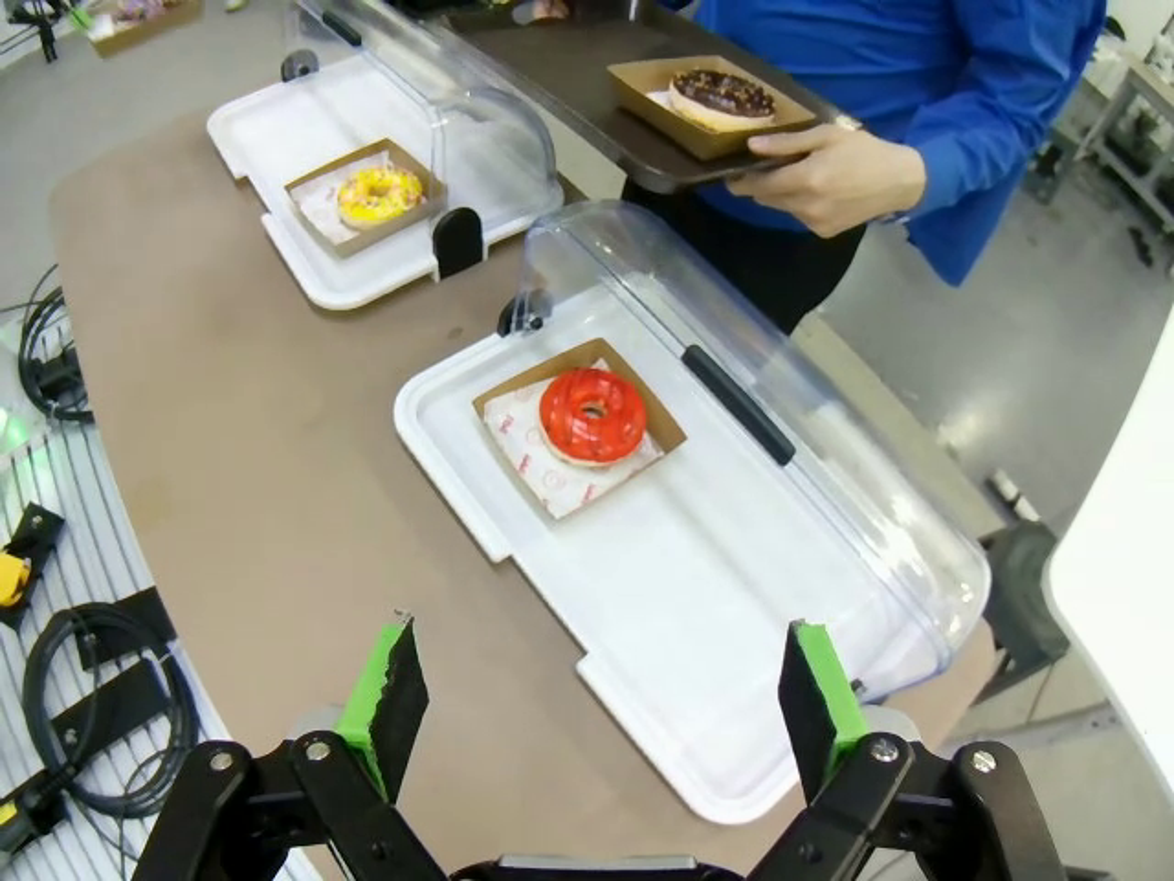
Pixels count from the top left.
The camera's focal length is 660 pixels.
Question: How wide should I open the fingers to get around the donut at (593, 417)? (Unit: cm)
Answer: 9.1cm

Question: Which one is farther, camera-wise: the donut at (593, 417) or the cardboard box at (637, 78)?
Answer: the donut

